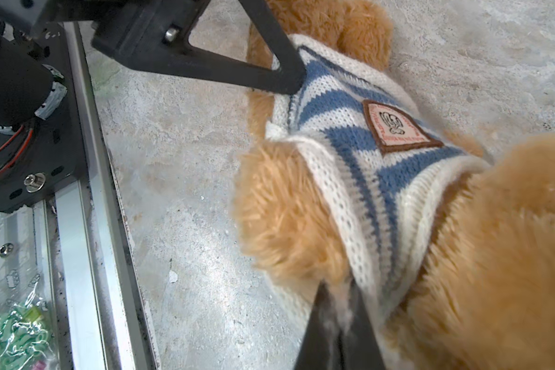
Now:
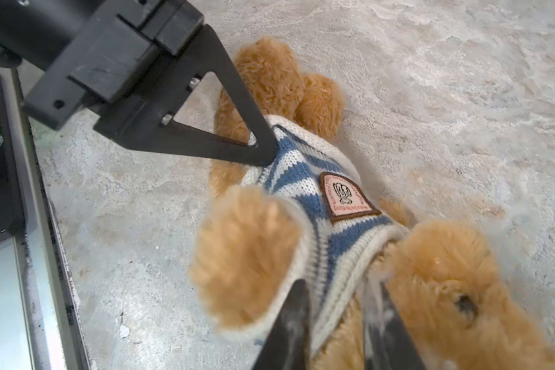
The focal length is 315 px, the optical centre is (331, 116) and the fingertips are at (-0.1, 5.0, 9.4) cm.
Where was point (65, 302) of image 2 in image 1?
[122, 244]
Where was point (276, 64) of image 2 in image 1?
out of view
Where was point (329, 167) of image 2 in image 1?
[374, 96]
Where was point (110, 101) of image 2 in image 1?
out of view
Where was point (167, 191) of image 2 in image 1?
[211, 141]
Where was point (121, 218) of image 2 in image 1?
[169, 167]
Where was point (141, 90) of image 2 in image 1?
out of view
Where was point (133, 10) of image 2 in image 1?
out of view
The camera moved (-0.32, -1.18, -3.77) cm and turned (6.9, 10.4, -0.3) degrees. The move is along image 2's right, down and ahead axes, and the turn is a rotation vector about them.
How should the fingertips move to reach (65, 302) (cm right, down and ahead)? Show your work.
Same point in image 1: (122, 244)
Lens distortion: small
With the camera's turn undone = (122, 244) rotated by (-6.9, -10.4, 0.3) degrees = (7, 315)
Disparity in x = 7 - 65 = -58 px
Pixels from centre = 7 - 331 = -324 px
Depth = (focal length · move right - pixels from centre · move ahead) / disparity = (315 · (-0.32) - (-324) · (-3.77)) / (-58) = (-100.8 - 1221.48) / (-58) = -1322.28 / (-58) = 22.8 cm
Right of the camera ≈ -19.3 cm
Down from the camera ≈ 12.6 cm
Offset = (right, down, depth) - fingertips = (-19.3, 12.6, 22.8) - (-0.1, 5.0, 9.4) = (-19.2, 7.6, 13.4) cm
Between the fingers? no
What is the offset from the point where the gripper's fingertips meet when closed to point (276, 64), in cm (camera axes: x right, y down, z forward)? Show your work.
Same point in image 1: out of view, so can't triangulate
Depth by eye ≈ 26.1 cm
Right of the camera ≈ -4.6 cm
Down from the camera ≈ -4.0 cm
Offset = (right, down, depth) - fingertips = (-4.6, -4.0, 26.1) - (-0.1, 5.0, 9.4) = (-4.5, -9.0, 16.7) cm
Between the fingers? no
